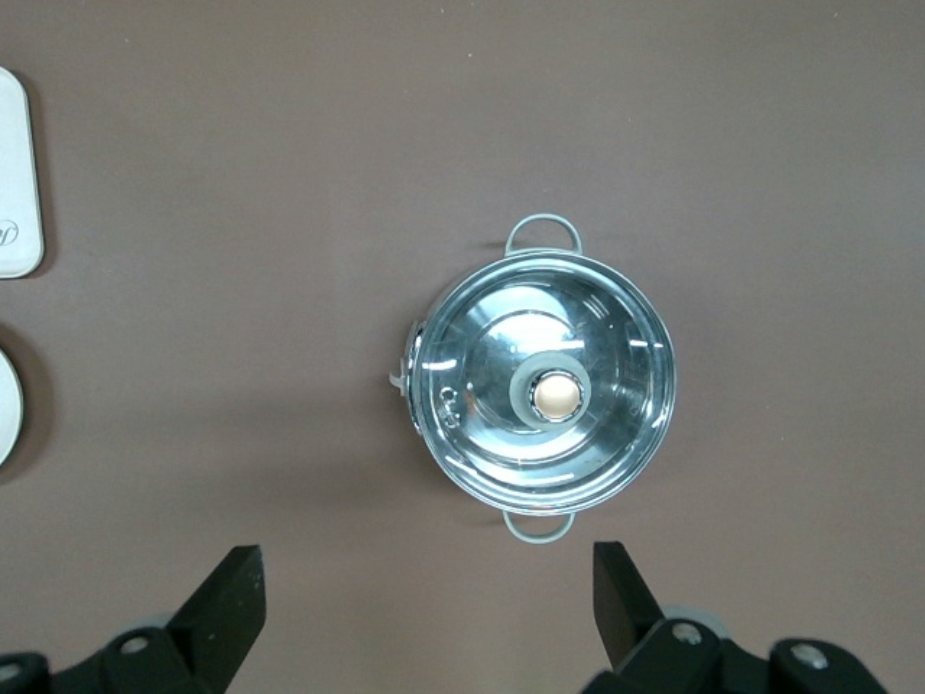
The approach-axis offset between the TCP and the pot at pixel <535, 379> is 0.31 metres.
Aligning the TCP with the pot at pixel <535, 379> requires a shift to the right.
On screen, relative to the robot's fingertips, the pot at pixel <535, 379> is higher.
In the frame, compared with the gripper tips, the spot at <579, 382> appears higher.
